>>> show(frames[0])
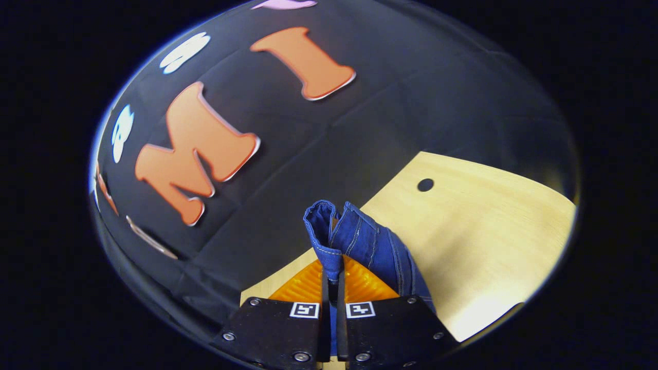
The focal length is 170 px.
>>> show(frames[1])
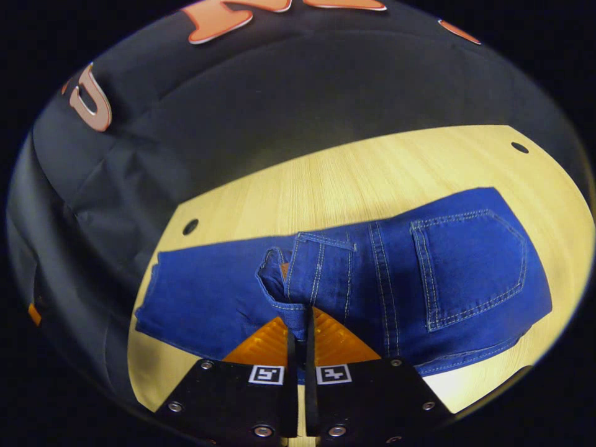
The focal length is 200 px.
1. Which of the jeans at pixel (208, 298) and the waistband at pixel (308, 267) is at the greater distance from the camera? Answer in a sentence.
Depth comparison of the jeans at pixel (208, 298) and the waistband at pixel (308, 267): the farther is the jeans.
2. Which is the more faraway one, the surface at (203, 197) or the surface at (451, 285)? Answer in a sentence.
Of the surface at (203, 197) and the surface at (451, 285), the camera is farther from the surface at (203, 197).
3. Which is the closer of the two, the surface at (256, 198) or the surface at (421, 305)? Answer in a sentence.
Weighing the surface at (256, 198) against the surface at (421, 305) for camera distance, the nearer is the surface at (421, 305).
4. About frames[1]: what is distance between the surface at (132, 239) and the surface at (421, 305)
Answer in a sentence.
In the real scene, the surface at (132, 239) and the surface at (421, 305) are separated by 734 millimeters, point to point.
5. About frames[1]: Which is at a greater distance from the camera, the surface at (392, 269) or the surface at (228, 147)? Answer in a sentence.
Between the surface at (392, 269) and the surface at (228, 147), the greater distance from the camera belongs to the surface at (228, 147).
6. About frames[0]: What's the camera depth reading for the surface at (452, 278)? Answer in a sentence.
The camera is separated from the surface at (452, 278) by 189 millimeters.
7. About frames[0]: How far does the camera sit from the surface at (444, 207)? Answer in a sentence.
The estimated depth of the surface at (444, 207) from the camera is 315 millimeters.
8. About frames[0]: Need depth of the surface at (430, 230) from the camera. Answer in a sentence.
Measured from the camera, the surface at (430, 230) is 304 millimeters away.
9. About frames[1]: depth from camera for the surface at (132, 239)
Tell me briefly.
The depth of the surface at (132, 239) is 480 millimeters.
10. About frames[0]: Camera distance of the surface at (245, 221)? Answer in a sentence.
Relative to the camera, the surface at (245, 221) sits at a depth of 370 millimeters.
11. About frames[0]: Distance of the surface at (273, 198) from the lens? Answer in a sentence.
The distance from the camera to the surface at (273, 198) is 373 millimeters.
